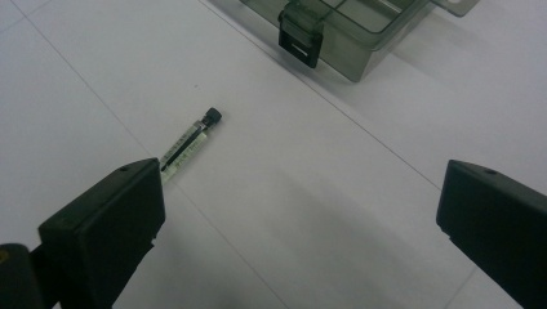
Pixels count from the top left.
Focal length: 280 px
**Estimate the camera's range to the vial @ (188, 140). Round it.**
15 cm

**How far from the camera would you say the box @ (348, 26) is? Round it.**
13 cm

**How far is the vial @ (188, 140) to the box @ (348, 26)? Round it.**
10 cm

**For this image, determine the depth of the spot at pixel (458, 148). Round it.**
15 cm

